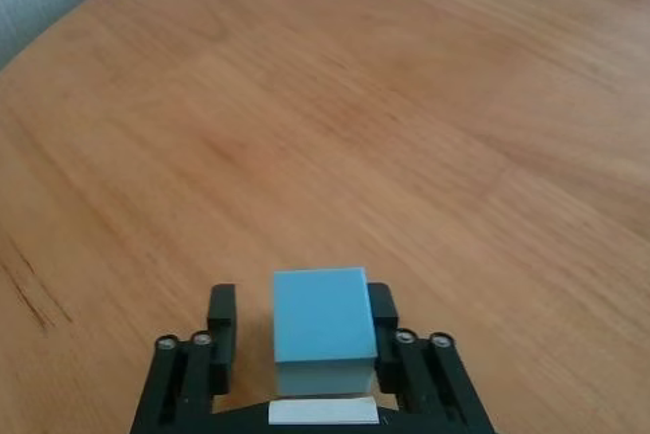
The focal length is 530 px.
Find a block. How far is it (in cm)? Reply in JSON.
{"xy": [322, 316], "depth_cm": 15.5}
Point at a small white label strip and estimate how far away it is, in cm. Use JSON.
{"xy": [320, 410], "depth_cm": 11.5}
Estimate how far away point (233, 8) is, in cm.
32.8
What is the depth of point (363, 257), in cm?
20.6
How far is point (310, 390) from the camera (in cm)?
15.9
